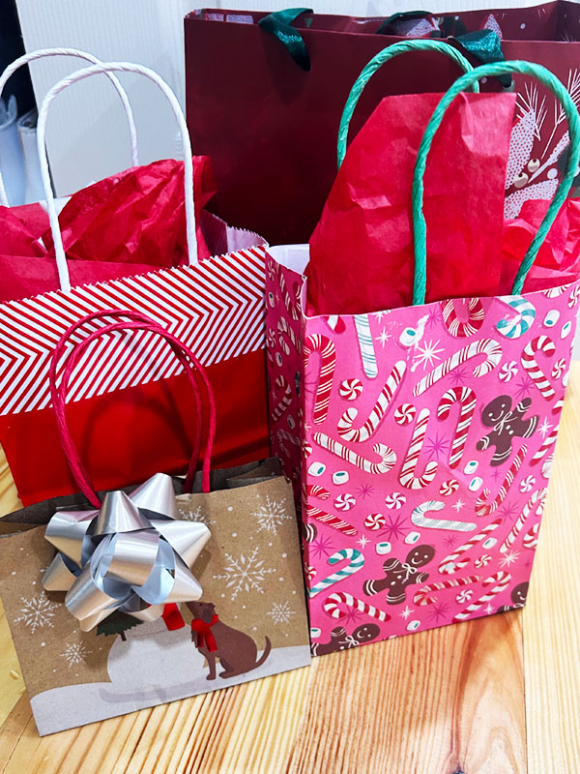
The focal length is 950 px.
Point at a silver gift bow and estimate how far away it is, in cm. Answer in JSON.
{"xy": [126, 554], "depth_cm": 47.1}
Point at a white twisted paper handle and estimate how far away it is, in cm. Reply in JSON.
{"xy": [44, 161], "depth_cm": 53.5}
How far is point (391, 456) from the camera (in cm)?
50.7
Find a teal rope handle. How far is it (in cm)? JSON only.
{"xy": [377, 65], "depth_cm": 49.0}
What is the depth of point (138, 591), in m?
0.487
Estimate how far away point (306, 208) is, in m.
0.689
